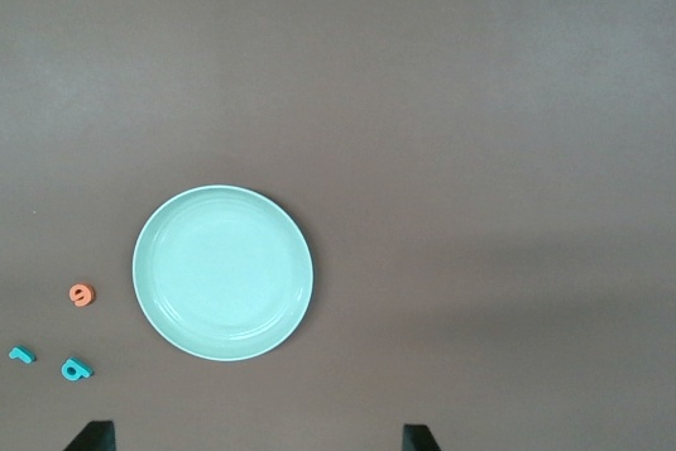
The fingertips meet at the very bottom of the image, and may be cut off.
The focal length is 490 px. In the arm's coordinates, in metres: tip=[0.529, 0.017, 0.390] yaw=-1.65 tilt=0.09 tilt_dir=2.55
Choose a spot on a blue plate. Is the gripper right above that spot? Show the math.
Blue plate: pixel (221, 258)
Spot straight below the gripper: (298, 244)
Offset right in the image ≈ -0.087 m
Offset up in the image ≈ -0.018 m
Image right, in the arm's axes = (cos(yaw), sin(yaw)) = (cos(-1.65), sin(-1.65)) = (-0.079, -0.997)
Image up, in the arm's axes = (-sin(yaw), cos(yaw)) = (0.997, -0.079)
Move = offset right * image right + offset up * image up = -0.087 * (-0.079, -0.997) + (-0.018) * (0.997, -0.079) = (-0.011, 0.088) m
New position = tip + move = (0.529, 0.017) + (-0.011, 0.088) = (0.518, 0.105) m
Distance to move = sqrt((-0.011)^2 + 0.088^2) = 0.089 m
Lined up (within 0.02 m)? 0.089 >= 0.02, so no
